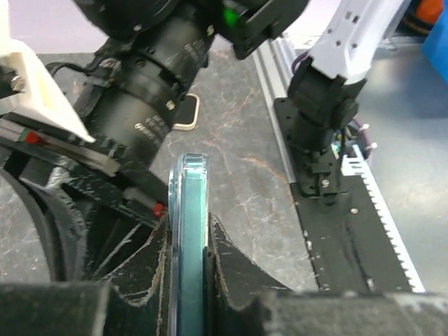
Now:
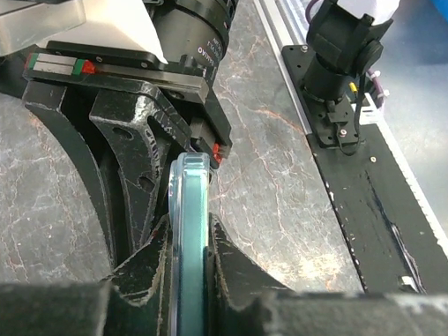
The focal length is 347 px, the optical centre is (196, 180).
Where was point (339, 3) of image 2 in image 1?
[313, 64]
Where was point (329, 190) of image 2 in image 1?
[307, 239]
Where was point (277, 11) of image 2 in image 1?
[274, 65]
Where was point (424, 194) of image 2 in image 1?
[406, 248]
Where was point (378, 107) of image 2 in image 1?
[365, 158]
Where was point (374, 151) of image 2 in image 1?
[356, 202]
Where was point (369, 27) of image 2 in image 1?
[342, 86]
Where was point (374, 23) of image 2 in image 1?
[346, 83]
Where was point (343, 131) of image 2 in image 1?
[325, 182]
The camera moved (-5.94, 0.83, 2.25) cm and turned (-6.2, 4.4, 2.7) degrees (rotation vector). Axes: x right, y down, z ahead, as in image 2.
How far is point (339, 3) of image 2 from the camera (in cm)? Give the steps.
Match in image 1: (313, 64)
Lens distortion: small
Corrected for the turn = (313, 64) rotated by (6.2, -4.4, -2.7) degrees = (282, 19)
Parallax in x = 282 - 339 = -57 px
Pixels from centre = 282 - 196 = 86 px
Depth = (focal length * move right - pixels from centre * move ahead) / parallax = (347 * (-5.94) - 86 * 2.25) / (-57) = (-2061.18 - 193.5) / (-57) = -2254.68 / (-57) = 39.6 cm
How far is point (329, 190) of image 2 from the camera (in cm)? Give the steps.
Match in image 1: (307, 239)
Lens distortion: small
Corrected for the turn = (307, 239) rotated by (6.2, -4.4, -2.7) degrees = (279, 196)
Parallax in x = 279 - 329 = -50 px
Pixels from centre = 279 - 196 = 83 px
Depth = (focal length * move right - pixels from centre * move ahead) / parallax = (347 * (-5.94) - 83 * 2.25) / (-50) = (-2061.18 - 186.75) / (-50) = -2247.93 / (-50) = 45.0 cm
